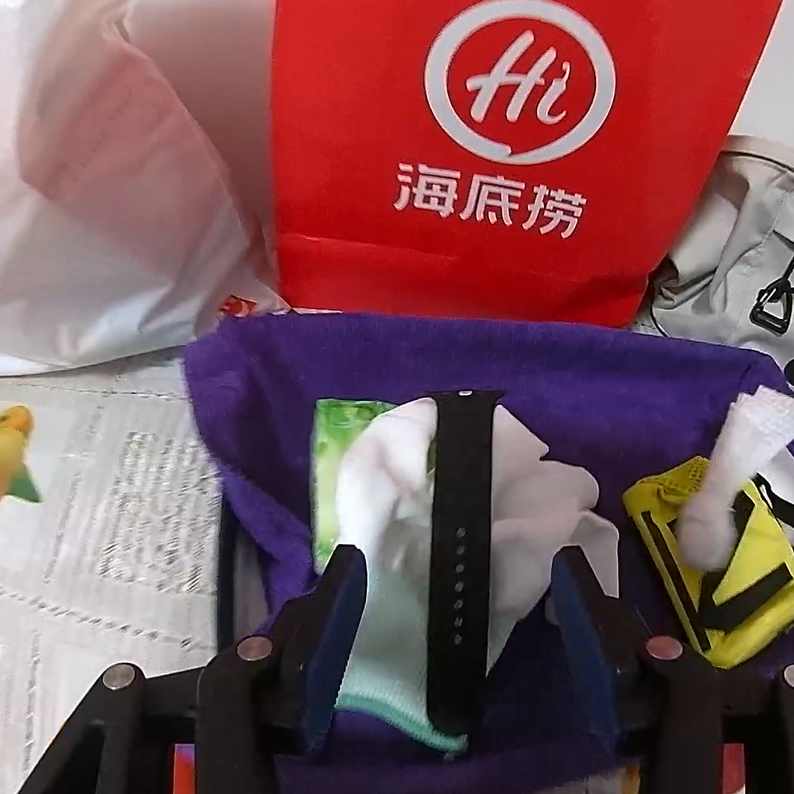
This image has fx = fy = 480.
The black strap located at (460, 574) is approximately 0.8 in in width.
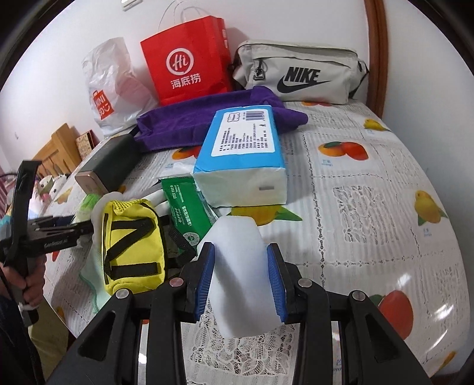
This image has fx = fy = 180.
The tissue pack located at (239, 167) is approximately 3.3 in in width.
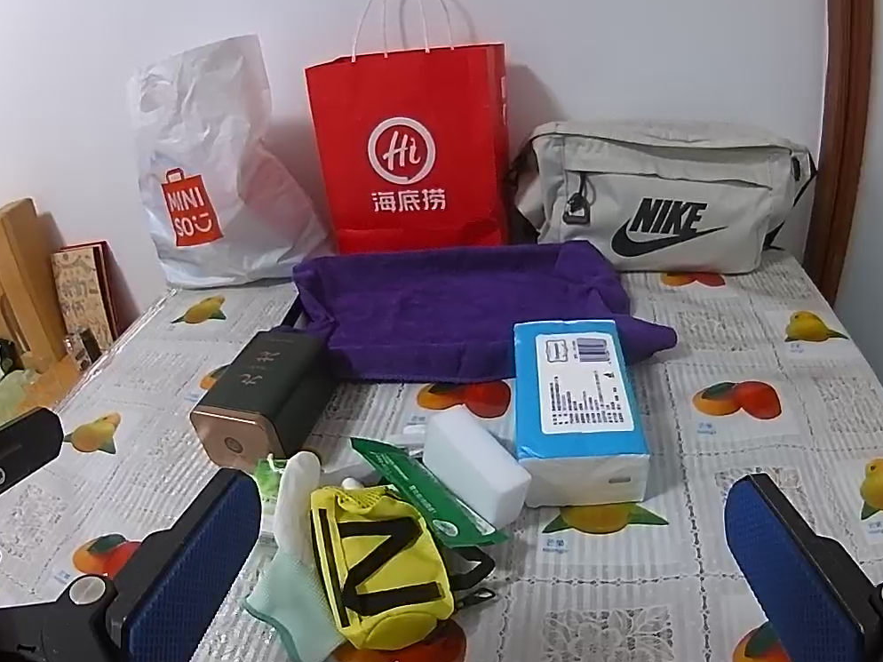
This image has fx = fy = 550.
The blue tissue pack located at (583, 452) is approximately 3.5 in in width.
